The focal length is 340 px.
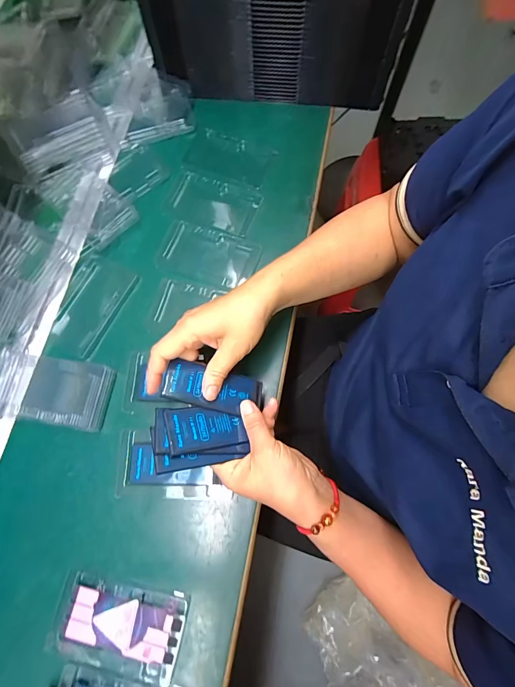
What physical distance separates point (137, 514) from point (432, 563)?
0.279 meters

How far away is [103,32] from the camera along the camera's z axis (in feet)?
1.882

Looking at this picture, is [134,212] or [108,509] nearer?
[108,509]

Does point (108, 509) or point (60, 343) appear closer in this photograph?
point (108, 509)

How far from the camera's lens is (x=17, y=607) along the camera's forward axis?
0.328 meters

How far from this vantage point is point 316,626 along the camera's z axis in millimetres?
840

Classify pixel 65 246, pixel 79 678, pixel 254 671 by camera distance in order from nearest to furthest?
pixel 79 678 < pixel 65 246 < pixel 254 671

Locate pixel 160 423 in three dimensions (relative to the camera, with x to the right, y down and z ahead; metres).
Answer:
(-0.090, 0.075, 0.307)

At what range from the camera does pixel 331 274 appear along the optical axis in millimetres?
371

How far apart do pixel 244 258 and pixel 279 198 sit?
103 mm

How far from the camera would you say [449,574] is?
0.731ft

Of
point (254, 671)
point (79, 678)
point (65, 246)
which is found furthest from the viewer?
point (254, 671)

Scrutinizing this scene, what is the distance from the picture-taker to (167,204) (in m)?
0.474

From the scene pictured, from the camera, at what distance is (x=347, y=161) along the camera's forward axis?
1362 mm

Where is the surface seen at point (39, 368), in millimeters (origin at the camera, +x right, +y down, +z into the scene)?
(-255, 31, 391)

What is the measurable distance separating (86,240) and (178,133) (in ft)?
0.720

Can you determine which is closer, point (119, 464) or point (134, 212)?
point (119, 464)

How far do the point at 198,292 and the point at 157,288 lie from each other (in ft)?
0.183

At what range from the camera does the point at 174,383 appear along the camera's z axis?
12.65 inches

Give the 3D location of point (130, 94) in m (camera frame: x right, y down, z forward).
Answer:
(-0.201, -0.390, 0.549)

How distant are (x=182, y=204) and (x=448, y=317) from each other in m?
0.373

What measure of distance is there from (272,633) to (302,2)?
1456 millimetres

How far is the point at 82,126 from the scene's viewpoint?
473 mm
